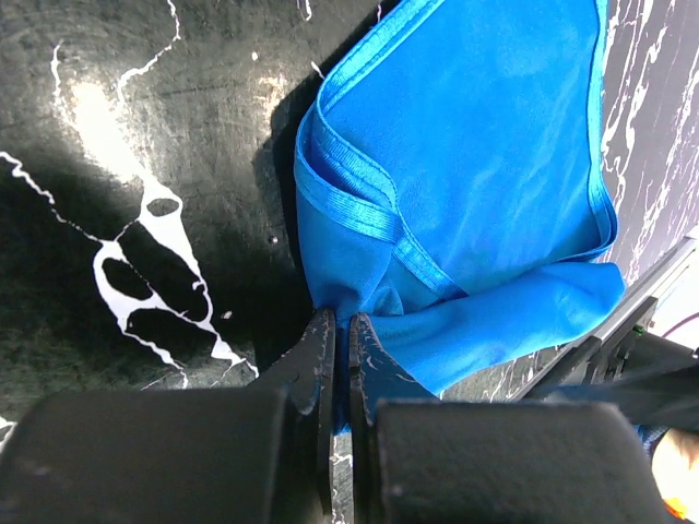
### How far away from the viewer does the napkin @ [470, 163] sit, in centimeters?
17.8 cm

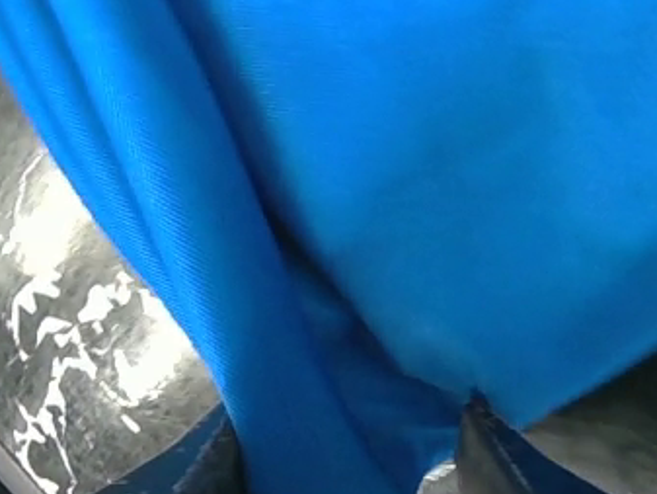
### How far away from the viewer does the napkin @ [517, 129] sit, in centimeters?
12.2 cm

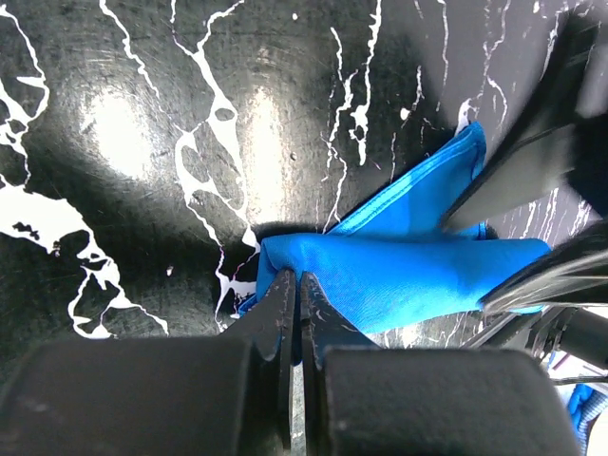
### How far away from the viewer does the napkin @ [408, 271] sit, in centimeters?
18.0 cm

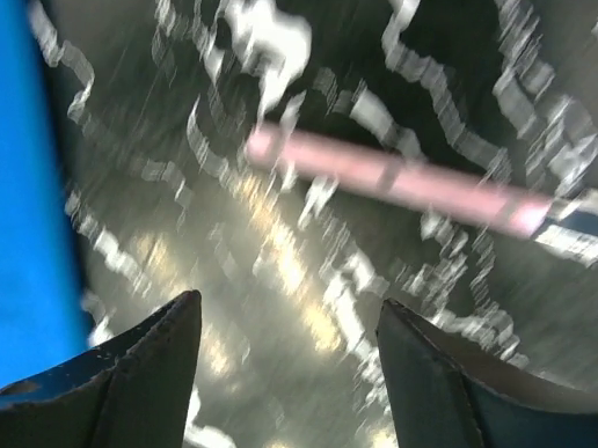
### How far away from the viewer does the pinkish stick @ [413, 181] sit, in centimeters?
18.2 cm

